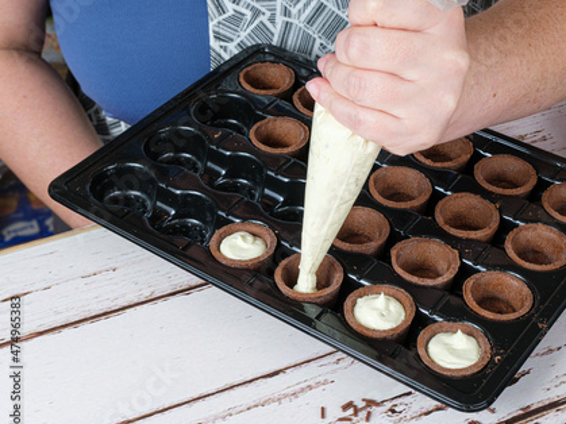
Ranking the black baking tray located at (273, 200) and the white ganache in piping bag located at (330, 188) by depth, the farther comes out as the black baking tray.
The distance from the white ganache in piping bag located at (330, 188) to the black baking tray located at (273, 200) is 12.1 cm.
